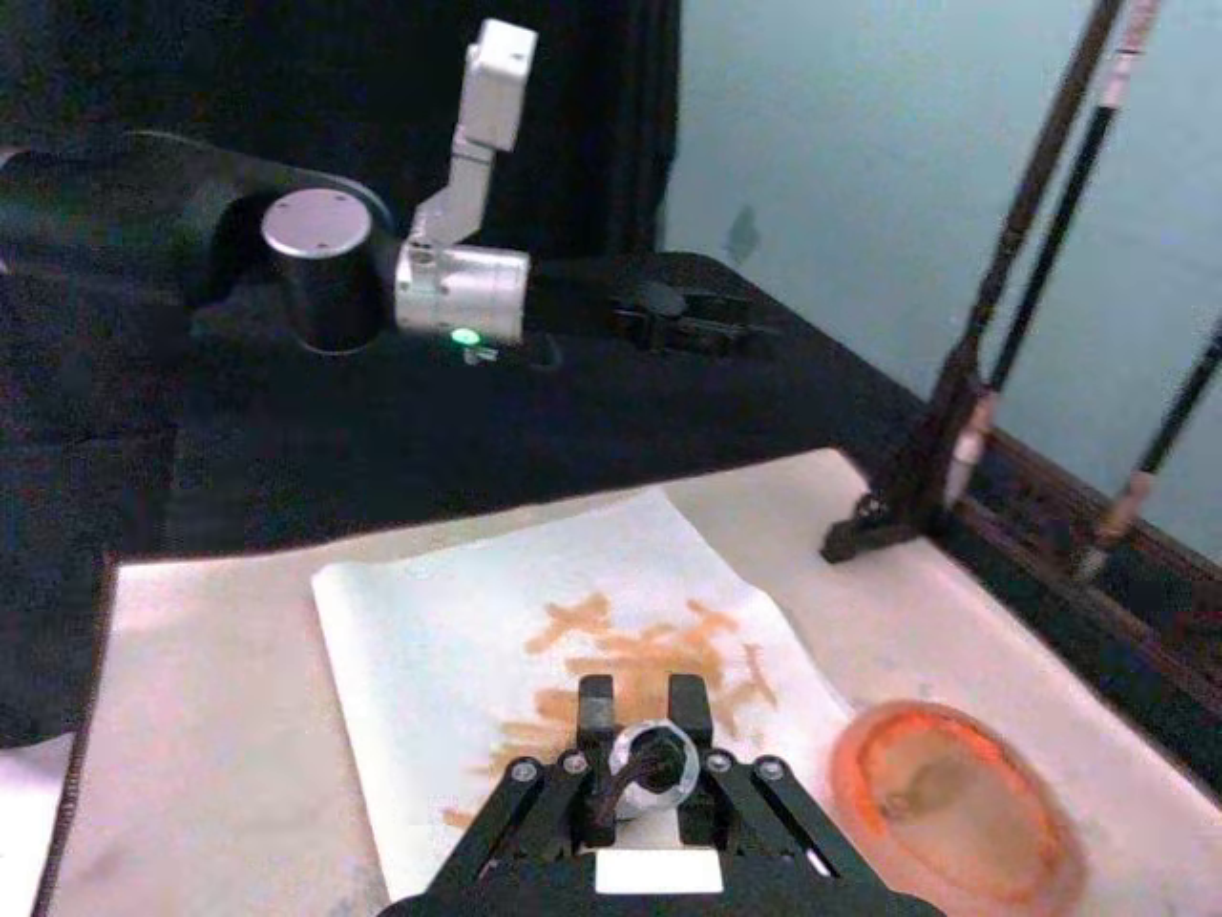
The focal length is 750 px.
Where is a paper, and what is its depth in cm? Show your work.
Location: (461, 648)
Edge pixels: (349, 737), (794, 634)
Apparent span = sqrt((794 - 349)**2 + (737 - 634)**2) = 457 px
Physical span ~ 22.8 cm
Distance = focal length * physical span / apparent span = 750 * 22.8 / 457 = 37.4 cm
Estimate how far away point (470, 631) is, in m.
0.404
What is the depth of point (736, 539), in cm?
48.5
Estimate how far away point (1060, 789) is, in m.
0.345
